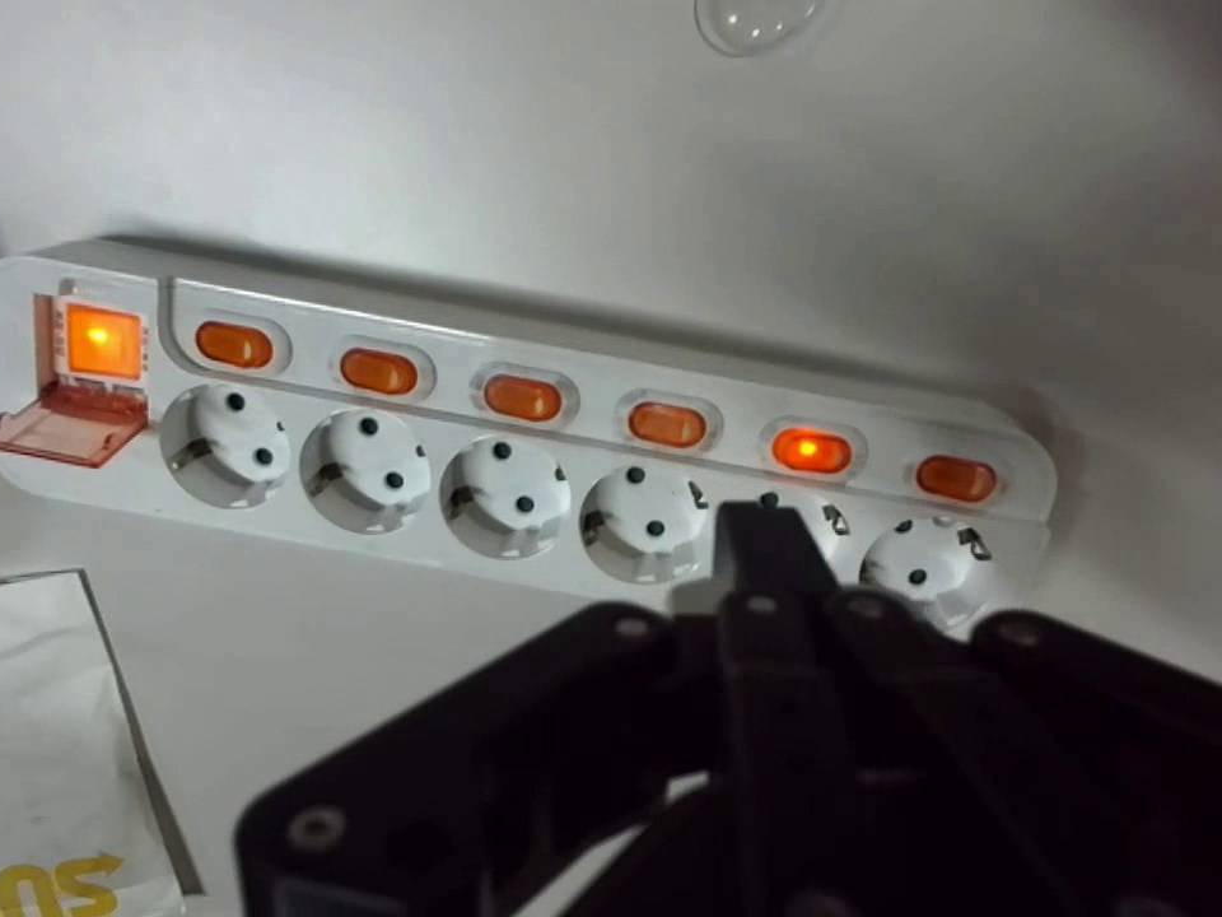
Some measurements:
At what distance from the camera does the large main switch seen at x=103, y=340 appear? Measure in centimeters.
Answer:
~27.3 cm
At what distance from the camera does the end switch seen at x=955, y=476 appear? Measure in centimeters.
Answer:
~27.2 cm
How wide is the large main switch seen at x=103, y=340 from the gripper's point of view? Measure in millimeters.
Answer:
~23 mm
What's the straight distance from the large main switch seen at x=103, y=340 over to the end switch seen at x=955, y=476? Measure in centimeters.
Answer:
~25.1 cm
